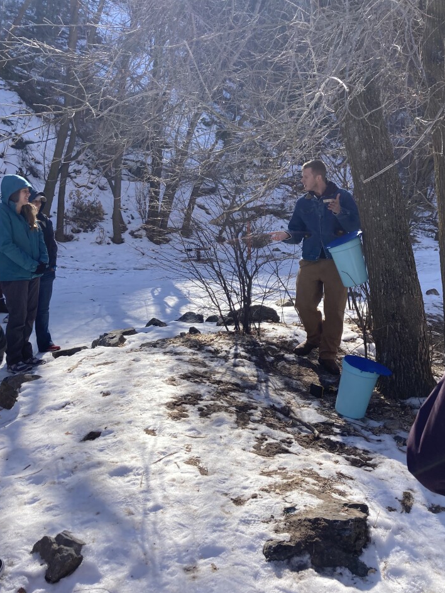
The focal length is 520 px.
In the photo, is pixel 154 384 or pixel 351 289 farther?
pixel 351 289

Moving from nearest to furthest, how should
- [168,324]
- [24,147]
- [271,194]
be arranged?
[271,194], [168,324], [24,147]

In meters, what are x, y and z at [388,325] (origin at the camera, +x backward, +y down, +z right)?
(-4.30, 0.24, 1.38)

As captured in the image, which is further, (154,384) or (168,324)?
(168,324)

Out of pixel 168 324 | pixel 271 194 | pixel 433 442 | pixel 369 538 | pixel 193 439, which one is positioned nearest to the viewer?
pixel 433 442

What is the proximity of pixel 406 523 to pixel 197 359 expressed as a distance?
7.35 ft

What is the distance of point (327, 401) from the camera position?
4.10m

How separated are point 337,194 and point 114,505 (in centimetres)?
308

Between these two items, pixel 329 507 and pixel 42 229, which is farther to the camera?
pixel 42 229

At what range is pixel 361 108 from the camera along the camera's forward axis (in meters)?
3.98

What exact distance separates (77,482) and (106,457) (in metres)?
0.23

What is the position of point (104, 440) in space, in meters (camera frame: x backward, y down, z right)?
(-3.15, 0.85, -0.70)

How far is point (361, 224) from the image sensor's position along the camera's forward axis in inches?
170

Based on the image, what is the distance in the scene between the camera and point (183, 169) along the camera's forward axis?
5349 mm

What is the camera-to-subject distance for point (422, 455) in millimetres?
1181

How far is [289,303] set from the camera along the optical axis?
7783 mm

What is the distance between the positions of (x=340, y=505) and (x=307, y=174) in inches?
113

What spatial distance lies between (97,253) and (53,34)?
7269mm

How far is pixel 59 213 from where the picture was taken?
1382cm

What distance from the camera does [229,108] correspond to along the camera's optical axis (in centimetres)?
707

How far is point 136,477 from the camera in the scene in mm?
2764

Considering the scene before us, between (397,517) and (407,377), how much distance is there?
181 centimetres

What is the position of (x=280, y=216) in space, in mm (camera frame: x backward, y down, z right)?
(-9262, -1436, 1031)
